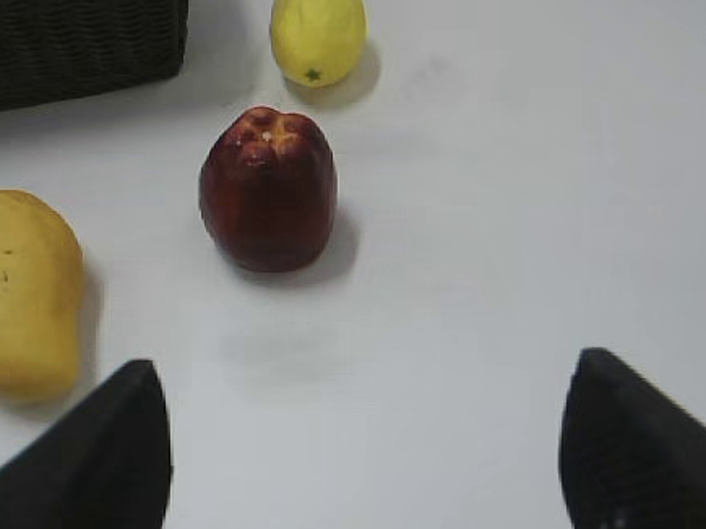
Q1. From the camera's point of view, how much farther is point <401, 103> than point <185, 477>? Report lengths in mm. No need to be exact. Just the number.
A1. 137

